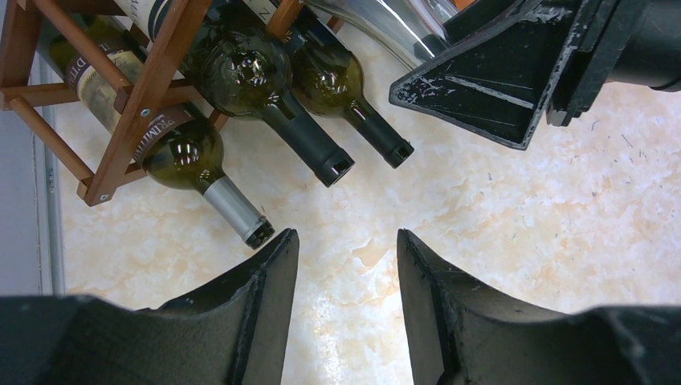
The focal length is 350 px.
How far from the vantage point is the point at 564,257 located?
44.8cm

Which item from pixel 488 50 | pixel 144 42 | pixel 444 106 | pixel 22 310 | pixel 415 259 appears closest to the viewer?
pixel 22 310

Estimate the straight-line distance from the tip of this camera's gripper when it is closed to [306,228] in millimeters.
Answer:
262

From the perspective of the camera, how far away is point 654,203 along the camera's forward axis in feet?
1.583

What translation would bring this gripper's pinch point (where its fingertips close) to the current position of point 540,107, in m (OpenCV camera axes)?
(0.095, -0.061, 0.020)

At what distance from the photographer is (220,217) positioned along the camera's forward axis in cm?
39.3

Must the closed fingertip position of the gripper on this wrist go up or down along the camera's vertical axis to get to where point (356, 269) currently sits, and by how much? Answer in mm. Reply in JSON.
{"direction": "down", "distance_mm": 70}

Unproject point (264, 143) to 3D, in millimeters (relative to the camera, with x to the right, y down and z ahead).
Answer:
(-98, -58, 416)

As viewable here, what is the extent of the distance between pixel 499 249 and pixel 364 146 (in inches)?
8.41

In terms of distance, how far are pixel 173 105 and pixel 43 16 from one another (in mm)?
112

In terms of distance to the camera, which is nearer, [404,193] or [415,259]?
[415,259]

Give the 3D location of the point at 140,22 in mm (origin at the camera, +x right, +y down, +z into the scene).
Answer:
(-151, -125, 252)

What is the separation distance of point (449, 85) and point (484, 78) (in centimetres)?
1.8

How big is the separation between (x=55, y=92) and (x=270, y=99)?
0.742 feet

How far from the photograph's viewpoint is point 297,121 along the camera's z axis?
260 millimetres

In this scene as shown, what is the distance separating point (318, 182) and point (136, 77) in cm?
21.0

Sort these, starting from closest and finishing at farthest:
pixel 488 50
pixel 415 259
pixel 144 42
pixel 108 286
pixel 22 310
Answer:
pixel 22 310, pixel 415 259, pixel 488 50, pixel 144 42, pixel 108 286

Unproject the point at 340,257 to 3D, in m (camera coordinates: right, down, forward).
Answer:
(-0.006, 0.076, 0.405)

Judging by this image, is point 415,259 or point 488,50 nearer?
point 415,259

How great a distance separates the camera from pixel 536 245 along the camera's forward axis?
44.5 centimetres

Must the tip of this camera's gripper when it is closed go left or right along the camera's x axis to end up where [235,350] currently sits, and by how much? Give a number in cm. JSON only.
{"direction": "left", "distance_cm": 2.1}

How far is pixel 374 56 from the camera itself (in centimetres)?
45.8

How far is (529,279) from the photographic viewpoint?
1.427ft

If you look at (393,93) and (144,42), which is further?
(144,42)

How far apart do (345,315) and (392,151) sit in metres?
0.194

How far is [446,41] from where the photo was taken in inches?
8.73

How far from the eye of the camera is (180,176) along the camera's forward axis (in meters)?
0.307
